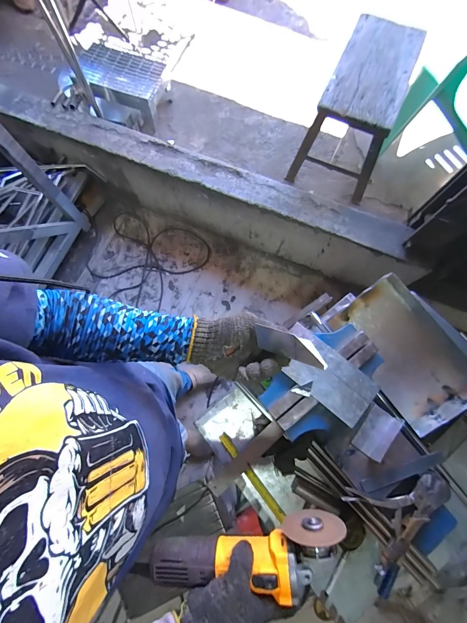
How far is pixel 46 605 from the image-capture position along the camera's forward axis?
0.680ft

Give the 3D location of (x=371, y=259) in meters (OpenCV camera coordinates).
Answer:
(0.548, -0.208, 1.139)

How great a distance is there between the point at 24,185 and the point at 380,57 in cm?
150.3

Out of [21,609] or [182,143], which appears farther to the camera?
[182,143]

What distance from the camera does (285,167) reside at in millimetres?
1295

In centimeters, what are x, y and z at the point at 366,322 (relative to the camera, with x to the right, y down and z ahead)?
(37.4, 3.1, 80.3)

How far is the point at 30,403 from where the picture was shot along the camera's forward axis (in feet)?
0.77

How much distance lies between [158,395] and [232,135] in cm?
124.9

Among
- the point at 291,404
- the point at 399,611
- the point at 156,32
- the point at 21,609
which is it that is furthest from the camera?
the point at 156,32

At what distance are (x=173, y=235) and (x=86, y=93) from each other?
68.9 centimetres

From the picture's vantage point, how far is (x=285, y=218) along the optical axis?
3.709 ft

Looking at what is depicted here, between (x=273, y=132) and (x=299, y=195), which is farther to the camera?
(x=273, y=132)

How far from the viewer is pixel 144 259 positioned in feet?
4.83

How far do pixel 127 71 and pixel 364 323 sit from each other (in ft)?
4.60

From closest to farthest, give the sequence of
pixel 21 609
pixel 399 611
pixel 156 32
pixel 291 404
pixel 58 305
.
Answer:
pixel 21 609
pixel 58 305
pixel 291 404
pixel 399 611
pixel 156 32

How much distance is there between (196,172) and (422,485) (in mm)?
1224

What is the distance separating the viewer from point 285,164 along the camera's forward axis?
130.3cm

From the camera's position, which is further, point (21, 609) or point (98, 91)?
point (98, 91)

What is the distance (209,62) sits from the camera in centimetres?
149.4

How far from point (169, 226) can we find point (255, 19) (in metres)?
1.16

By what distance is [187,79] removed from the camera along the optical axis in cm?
152.7

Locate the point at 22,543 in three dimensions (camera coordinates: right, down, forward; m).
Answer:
(-0.149, 0.163, 0.202)

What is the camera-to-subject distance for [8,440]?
20.6 centimetres
